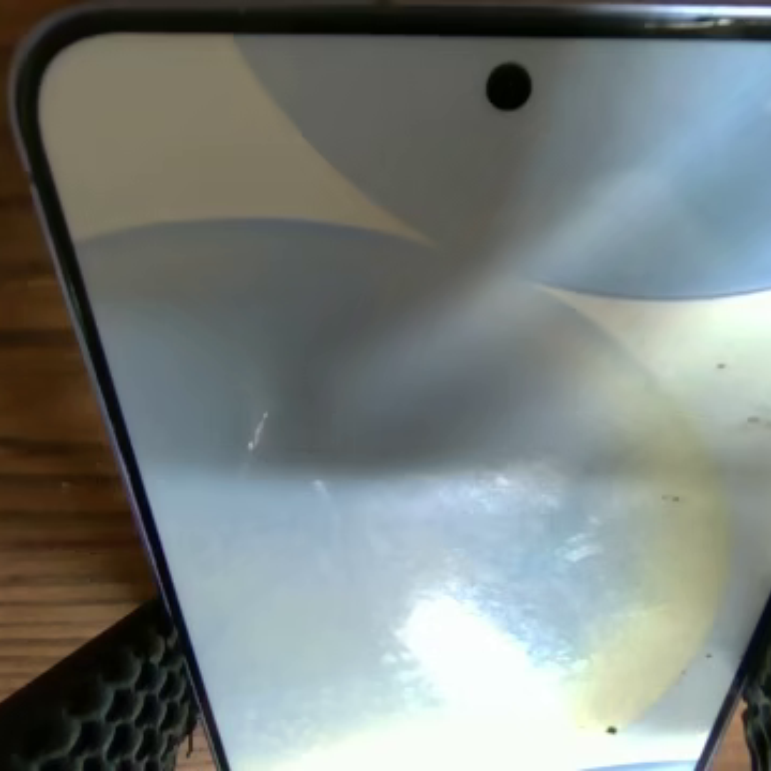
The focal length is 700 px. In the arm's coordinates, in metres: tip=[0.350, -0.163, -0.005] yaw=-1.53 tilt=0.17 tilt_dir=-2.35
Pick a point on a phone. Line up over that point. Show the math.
Phone: pixel (493, 255)
Spot straight below the gripper: (433, 633)
Error right in the picture ≈ 0.005 m
Error up in the picture ≈ 0.055 m
Picture right, in the arm's axes = (cos(yaw), sin(yaw)) = (cos(-1.53), sin(-1.53)) = (0.041, -0.999)
Picture up, in the arm's axes = (-sin(yaw), cos(yaw)) = (0.999, 0.041)
Move = error right * picture right + error up * picture up = 0.005 * (0.041, -0.999) + 0.055 * (0.999, 0.041) = (0.055, -0.003) m
New position = tip + move = (0.350, -0.163) + (0.055, -0.003) = (0.405, -0.166) m
Length of the move = sqrt(0.055^2 + (-0.003)^2) = 0.055 m
Already lined up (within 0.02 m)? 0.055 >= 0.02, so no
